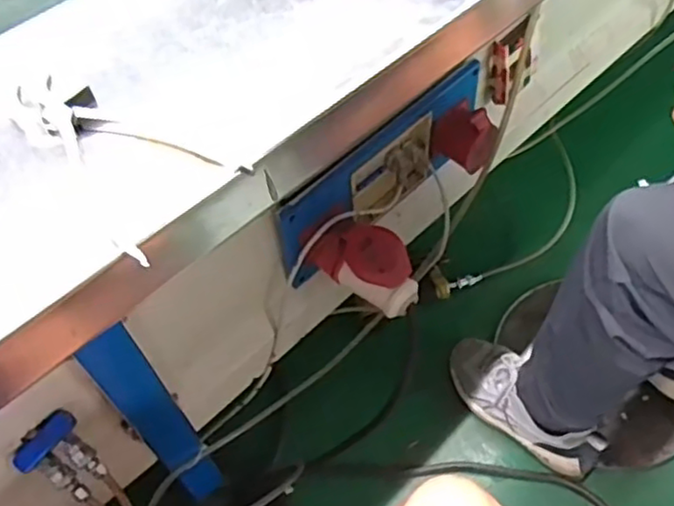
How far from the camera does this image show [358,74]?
1.571 feet

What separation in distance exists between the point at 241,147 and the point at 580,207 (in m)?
0.98

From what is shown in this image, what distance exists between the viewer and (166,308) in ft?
2.39

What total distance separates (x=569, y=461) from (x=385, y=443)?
0.28 metres

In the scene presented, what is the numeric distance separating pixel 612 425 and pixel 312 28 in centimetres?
82.7

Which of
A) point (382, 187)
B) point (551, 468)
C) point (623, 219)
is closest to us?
point (623, 219)

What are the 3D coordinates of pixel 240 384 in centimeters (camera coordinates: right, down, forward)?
(-12.7, 17.4, 88.0)

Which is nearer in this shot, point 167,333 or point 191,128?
point 191,128

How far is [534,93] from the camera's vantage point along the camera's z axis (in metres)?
1.04

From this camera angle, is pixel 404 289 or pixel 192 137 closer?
pixel 192 137

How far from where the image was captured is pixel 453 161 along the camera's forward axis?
906mm

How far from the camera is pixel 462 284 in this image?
1.19 metres

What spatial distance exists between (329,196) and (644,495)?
0.68m

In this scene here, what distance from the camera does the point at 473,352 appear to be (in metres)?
1.06

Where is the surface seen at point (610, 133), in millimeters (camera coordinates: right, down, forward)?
(513, -224, 1226)

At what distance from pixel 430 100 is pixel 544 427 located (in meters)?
0.49

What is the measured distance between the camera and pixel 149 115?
461 millimetres

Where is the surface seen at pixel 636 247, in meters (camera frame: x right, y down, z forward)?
(0.291, -0.006, 0.633)

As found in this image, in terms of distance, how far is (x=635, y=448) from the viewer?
3.343 feet

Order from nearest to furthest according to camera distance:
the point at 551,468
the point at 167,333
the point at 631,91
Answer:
the point at 167,333 < the point at 551,468 < the point at 631,91

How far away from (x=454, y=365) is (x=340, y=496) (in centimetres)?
27.6

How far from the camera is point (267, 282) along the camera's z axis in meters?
0.84

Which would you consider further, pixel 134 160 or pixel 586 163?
pixel 586 163
